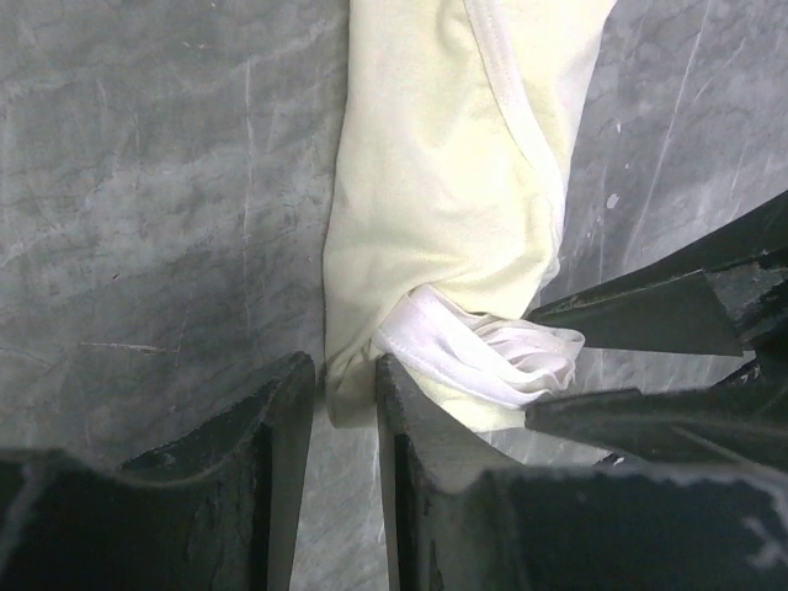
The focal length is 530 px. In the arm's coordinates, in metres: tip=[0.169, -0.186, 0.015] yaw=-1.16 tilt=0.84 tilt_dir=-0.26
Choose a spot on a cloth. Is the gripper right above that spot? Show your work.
Cloth: pixel (470, 68)
Where the gripper would land: (339, 359)
Offset right in the picture ~ 0.039 m
Offset up in the picture ~ 0.080 m
Picture right, in the arm's axes = (cos(yaw), sin(yaw)) = (cos(-1.16), sin(-1.16)) = (0.399, -0.917)
Picture up, in the arm's axes = (-sin(yaw), cos(yaw)) = (0.917, 0.399)
Move = offset right * picture right + offset up * picture up = 0.039 * (0.399, -0.917) + 0.080 * (0.917, 0.399) = (0.089, -0.004) m
Target = tip + move = (0.169, -0.186) + (0.089, -0.004) = (0.258, -0.190) m
Length of the move = sqrt(0.089**2 + (-0.004)**2) = 0.089 m
Lined up (within 0.02 m)? 0.089 >= 0.02, so no
